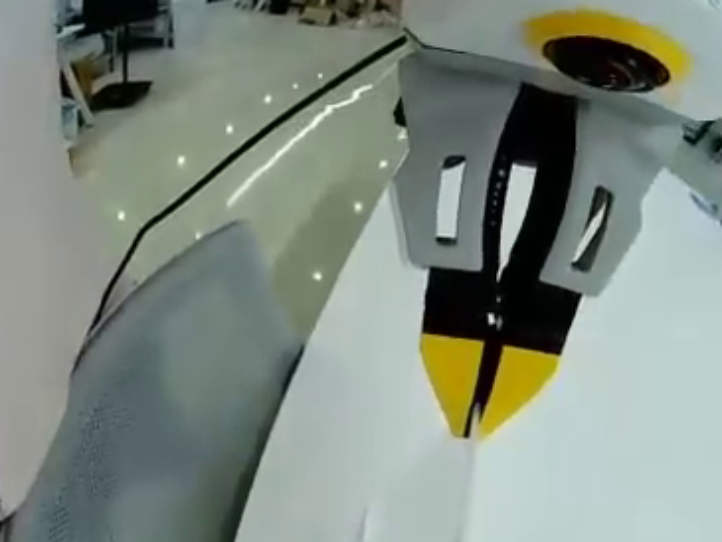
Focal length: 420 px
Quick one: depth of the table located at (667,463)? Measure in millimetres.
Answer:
Around 414mm
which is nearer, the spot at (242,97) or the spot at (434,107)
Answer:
The spot at (434,107)
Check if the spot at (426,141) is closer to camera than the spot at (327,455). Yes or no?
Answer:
Yes
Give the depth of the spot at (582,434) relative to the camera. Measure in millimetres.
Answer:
Around 429mm
